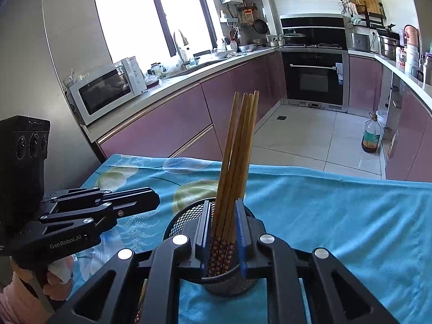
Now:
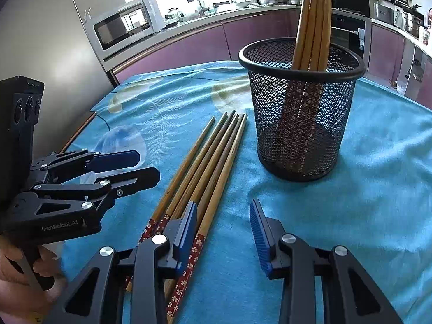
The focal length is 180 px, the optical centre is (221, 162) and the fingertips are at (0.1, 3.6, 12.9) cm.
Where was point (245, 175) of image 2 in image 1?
[189, 288]
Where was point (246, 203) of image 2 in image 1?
[187, 308]
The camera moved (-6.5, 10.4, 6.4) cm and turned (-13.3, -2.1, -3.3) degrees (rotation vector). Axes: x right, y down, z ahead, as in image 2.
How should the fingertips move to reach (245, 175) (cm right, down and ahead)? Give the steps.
In image 1: (189, 288)
Lens distortion: too large to triangulate
Depth by eye ≈ 16.0 cm
Right of the camera = (x - centre x) × depth / focal length = (245 - 221) × 16.0 / 180 = 2.1 cm
Down from the camera = (y - centre y) × depth / focal length = (175 - 162) × 16.0 / 180 = 1.2 cm
Offset = (right, down, depth) - fingertips = (2.1, 1.2, 16.0) - (0.1, 3.6, 12.9) = (2.0, -2.4, 3.1) cm
If I closed now, would that point be between the fingertips? no
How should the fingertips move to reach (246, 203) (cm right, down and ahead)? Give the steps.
In image 1: (187, 308)
Lens distortion: too large to triangulate
Depth by eye ≈ 14.1 cm
Right of the camera ≈ 2.1 cm
Down from the camera ≈ 3.3 cm
Offset = (right, down, depth) - fingertips = (2.1, 3.3, 14.1) - (0.1, 3.6, 12.9) = (2.0, -0.3, 1.2) cm
If I closed now, would that point be between the fingertips? maybe
